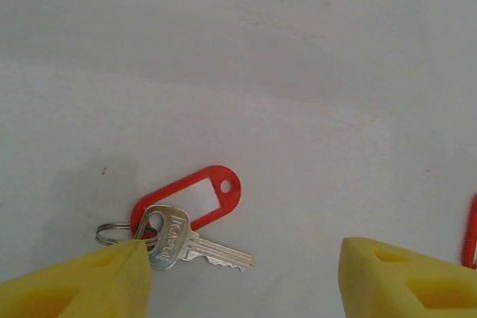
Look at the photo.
Measured from the fingertips, the silver key at pixel column 189, row 244 is 0.075 m away.
The red tag at pixel column 187, row 200 lies roughly 0.075 m from the fingertips.
